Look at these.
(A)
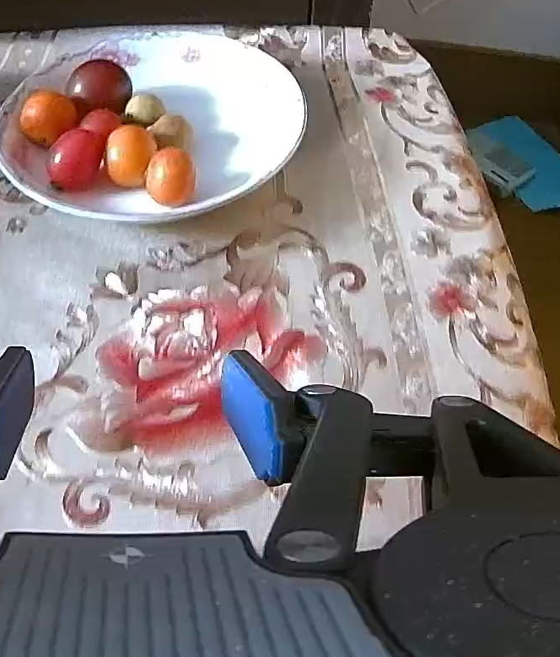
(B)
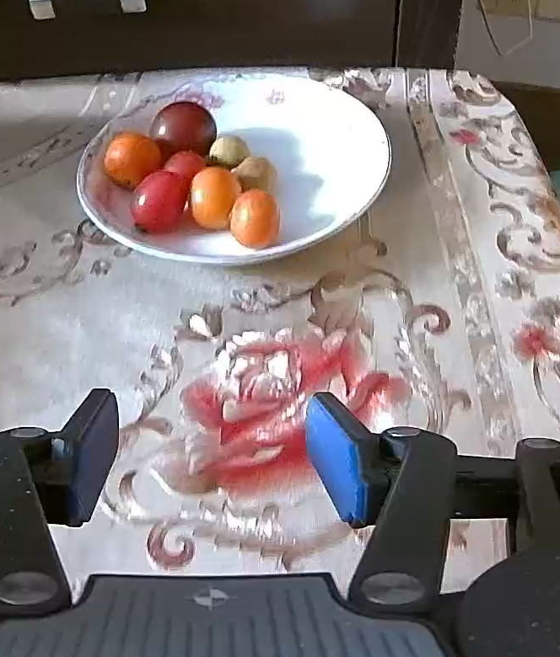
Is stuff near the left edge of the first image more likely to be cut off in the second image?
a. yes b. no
b. no
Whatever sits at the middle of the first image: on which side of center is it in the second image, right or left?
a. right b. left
a. right
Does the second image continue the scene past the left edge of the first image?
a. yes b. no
a. yes
